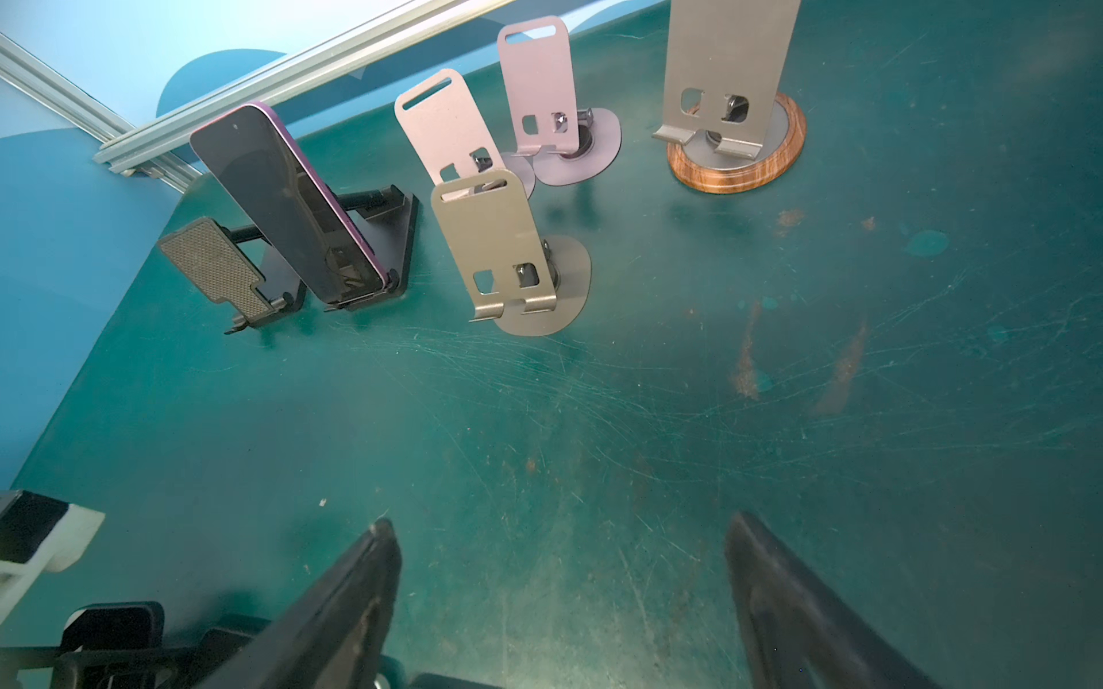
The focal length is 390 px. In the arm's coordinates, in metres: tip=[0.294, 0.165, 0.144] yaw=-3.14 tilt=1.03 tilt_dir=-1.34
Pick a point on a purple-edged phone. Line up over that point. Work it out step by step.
Purple-edged phone: pixel (250, 154)
Where the gripper would land: (640, 546)
Gap right in the picture ≈ -0.222 m
Gap up in the picture ≈ 0.224 m
Picture right, in the arm's axes = (cos(yaw), sin(yaw)) = (cos(-3.14), sin(-3.14)) = (-1.000, -0.002)
Picture up, in the arm's axes = (-sin(yaw), cos(yaw)) = (0.002, -1.000)
Move = gap right * picture right + gap up * picture up = -0.222 * (-1.000, -0.002) + 0.224 * (0.002, -1.000) = (0.222, -0.224) m
Goal = tip + move = (0.294, 0.165) + (0.222, -0.224) = (0.516, -0.059) m
Distance to move = sqrt(0.222^2 + (-0.224)^2) = 0.315 m
Lined up already (within 0.02 m)? 0.315 >= 0.02, so no
